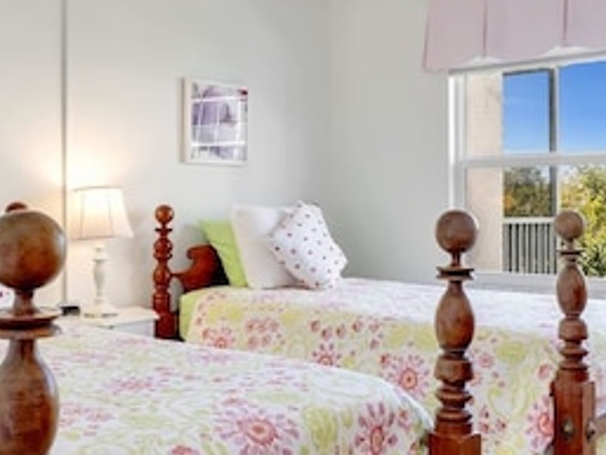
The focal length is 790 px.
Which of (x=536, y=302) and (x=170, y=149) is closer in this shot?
(x=536, y=302)

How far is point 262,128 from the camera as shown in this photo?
446 centimetres

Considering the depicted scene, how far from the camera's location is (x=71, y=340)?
2437mm

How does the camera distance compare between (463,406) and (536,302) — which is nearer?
(463,406)

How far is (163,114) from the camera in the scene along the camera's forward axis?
3.97 m

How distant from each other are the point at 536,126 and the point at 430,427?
263 centimetres

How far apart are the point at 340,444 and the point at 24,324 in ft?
2.80

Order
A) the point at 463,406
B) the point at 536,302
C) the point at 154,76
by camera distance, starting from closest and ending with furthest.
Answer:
the point at 463,406 → the point at 536,302 → the point at 154,76

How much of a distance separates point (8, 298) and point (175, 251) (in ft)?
4.61

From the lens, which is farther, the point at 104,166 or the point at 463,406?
the point at 104,166

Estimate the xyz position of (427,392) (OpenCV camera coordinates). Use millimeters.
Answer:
(435, 568, 2750)

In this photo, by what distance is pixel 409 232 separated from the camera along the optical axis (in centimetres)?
449

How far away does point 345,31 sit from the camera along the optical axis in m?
4.79

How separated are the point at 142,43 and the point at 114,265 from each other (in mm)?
1088

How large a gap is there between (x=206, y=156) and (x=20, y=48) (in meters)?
1.10

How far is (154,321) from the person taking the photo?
11.7ft

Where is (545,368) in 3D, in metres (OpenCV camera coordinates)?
(0.77, 0.45, 2.51)

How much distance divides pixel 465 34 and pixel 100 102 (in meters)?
1.91

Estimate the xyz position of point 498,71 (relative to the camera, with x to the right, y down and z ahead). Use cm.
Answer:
(106, -85, 424)

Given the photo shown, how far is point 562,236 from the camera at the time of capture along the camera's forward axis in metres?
2.42

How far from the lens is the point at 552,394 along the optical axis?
2.43 m

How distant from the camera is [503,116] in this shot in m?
4.25

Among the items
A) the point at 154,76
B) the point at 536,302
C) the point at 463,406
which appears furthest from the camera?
the point at 154,76
